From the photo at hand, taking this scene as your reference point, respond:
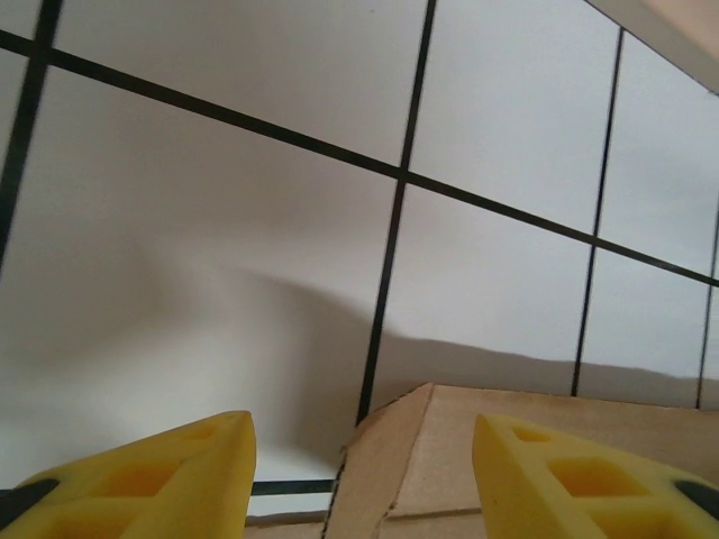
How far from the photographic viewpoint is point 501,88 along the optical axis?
0.541 ft

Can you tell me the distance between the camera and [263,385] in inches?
4.94

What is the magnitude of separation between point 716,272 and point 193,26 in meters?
0.27

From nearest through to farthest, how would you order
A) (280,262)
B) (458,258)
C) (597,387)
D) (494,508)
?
(494,508), (280,262), (458,258), (597,387)

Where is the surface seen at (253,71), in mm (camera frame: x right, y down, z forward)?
(-29, -56, 123)

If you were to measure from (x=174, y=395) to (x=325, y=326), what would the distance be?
0.04 meters

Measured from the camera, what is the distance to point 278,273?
127 millimetres

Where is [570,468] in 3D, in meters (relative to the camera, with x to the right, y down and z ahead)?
(0.034, 0.031, 0.070)

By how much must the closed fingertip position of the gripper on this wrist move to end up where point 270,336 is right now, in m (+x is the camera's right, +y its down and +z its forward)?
(-0.026, -0.016, 0.033)

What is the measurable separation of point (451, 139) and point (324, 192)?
0.173ft

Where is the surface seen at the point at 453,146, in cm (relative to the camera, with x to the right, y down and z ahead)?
(3.3, -4.4, 15.5)

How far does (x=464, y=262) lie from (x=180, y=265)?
0.310 feet

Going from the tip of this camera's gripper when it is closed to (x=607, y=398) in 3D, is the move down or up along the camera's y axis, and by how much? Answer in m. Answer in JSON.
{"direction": "down", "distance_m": 0.022}

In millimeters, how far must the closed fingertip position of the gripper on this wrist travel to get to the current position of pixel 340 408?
44

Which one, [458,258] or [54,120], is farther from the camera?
[458,258]

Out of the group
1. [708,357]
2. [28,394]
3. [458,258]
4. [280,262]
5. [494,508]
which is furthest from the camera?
[708,357]

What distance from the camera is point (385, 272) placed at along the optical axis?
14.3 centimetres

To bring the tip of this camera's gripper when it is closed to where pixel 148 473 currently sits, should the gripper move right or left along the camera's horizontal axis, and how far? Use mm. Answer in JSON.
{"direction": "left", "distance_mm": 35}

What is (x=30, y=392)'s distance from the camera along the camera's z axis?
0.331 feet

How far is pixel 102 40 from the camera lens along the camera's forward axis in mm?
106

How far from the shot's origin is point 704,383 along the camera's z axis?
0.766 feet

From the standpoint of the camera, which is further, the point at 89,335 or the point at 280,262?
the point at 280,262

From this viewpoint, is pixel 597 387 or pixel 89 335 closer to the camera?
pixel 89 335

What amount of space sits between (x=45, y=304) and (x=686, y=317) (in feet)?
0.89

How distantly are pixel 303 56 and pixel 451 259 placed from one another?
0.08 metres

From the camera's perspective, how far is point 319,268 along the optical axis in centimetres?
13.3

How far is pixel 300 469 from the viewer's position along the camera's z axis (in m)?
0.13
